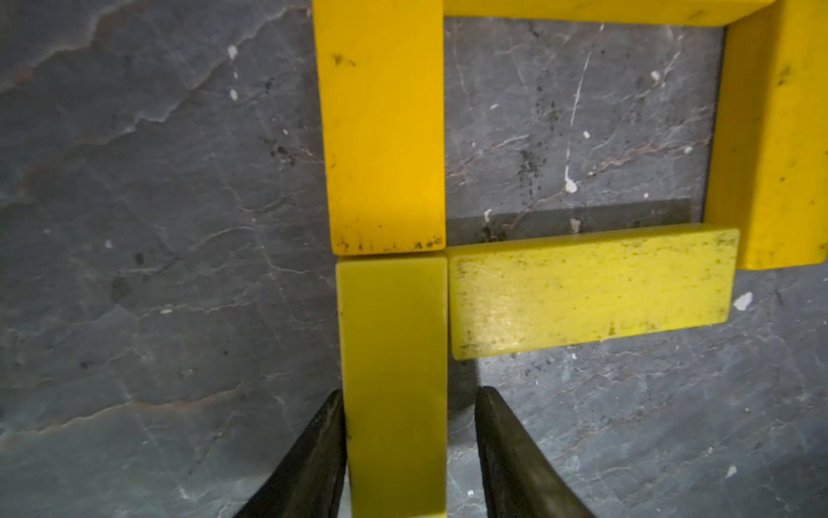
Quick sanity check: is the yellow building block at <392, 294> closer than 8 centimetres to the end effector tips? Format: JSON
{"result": true}
